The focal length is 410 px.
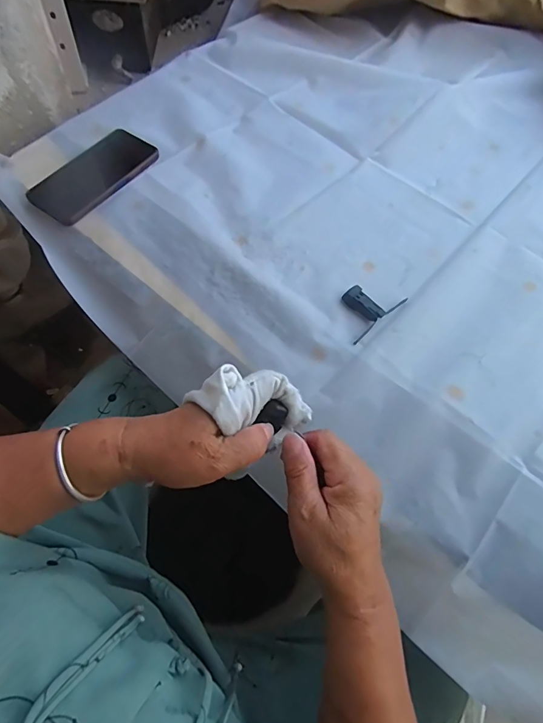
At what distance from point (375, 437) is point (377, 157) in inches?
15.72

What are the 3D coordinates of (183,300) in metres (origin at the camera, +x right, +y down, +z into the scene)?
(-0.097, -0.067, 0.445)

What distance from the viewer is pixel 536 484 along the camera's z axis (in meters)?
0.373

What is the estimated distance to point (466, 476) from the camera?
1.225 ft

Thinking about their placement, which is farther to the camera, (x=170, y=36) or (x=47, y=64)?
(x=170, y=36)

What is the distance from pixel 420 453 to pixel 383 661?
17.1 centimetres

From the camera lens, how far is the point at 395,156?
1.876 ft

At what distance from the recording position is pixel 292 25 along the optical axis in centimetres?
71.7

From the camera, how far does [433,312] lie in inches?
17.89

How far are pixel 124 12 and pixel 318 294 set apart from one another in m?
0.571

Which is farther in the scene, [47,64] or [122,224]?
[47,64]

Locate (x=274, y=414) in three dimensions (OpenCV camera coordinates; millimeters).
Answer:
(2, 39, 307)

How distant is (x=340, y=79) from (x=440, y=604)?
698 mm

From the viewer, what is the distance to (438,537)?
0.350 m

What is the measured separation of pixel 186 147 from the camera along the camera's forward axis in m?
0.550

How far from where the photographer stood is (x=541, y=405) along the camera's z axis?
405mm

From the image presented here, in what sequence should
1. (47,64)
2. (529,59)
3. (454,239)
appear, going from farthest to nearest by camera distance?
(529,59) > (47,64) > (454,239)

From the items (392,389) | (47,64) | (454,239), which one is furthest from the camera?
(47,64)

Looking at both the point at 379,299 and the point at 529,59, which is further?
the point at 529,59

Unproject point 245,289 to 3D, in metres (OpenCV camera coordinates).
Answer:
(-0.030, -0.079, 0.447)

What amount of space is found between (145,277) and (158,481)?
265mm

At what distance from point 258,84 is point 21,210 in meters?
0.396

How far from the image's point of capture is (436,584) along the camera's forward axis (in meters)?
0.337
